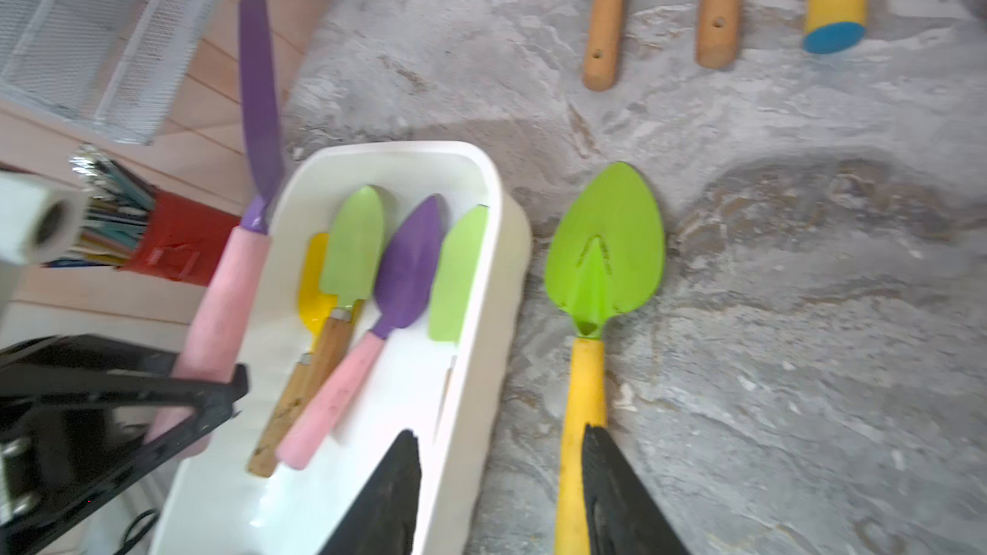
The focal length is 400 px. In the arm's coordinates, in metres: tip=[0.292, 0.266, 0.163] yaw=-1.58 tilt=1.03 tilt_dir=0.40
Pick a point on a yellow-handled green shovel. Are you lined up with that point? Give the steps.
Yellow-handled green shovel: pixel (605, 241)
Where the gripper would land if it went straight down: (668, 439)
Gap right in the image ≈ -0.014 m
Gap up in the image ≈ 0.096 m
Image right, in the arm's axes = (cos(yaw), sin(yaw)) = (cos(-1.58), sin(-1.58)) = (-0.009, -1.000)
Image up, in the arm's axes = (-sin(yaw), cos(yaw)) = (1.000, -0.009)
Move = gap right × image right + gap up × image up = -0.014 × (-0.009, -1.000) + 0.096 × (1.000, -0.009) = (0.096, 0.013) m
New position = tip + move = (0.292, 0.266) + (0.096, 0.013) = (0.388, 0.279) m
Length of the move = √(0.096² + 0.013²) = 0.097 m
Lined up (within 0.02 m)? 0.097 ≥ 0.02, so no
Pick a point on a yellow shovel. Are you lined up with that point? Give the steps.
Yellow shovel: pixel (311, 292)
Where the gripper would land if it went straight down: (668, 439)
Gap right in the image ≈ -0.281 m
Gap up in the image ≈ 0.105 m
Image right, in the arm's axes = (cos(yaw), sin(yaw)) = (cos(-1.58), sin(-1.58)) = (-0.009, -1.000)
Image up, in the arm's axes = (-sin(yaw), cos(yaw)) = (1.000, -0.009)
Move = gap right × image right + gap up × image up = -0.281 × (-0.009, -1.000) + 0.105 × (1.000, -0.009) = (0.108, 0.280) m
New position = tip + move = (0.292, 0.266) + (0.108, 0.280) = (0.400, 0.546) m
Length of the move = √(0.108² + 0.280²) = 0.300 m
Lined up (within 0.02 m)? 0.300 ≥ 0.02, so no
